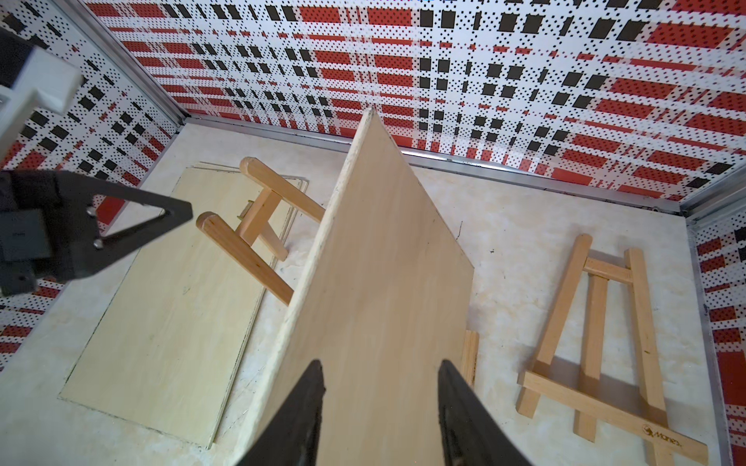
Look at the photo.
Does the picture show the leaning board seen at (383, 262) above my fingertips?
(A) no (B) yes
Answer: B
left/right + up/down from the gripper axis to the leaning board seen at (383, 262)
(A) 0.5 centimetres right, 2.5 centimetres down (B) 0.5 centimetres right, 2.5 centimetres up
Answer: A
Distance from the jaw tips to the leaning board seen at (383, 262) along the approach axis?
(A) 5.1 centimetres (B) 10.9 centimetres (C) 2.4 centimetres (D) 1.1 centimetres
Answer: B
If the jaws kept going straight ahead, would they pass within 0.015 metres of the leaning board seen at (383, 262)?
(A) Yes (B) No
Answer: B
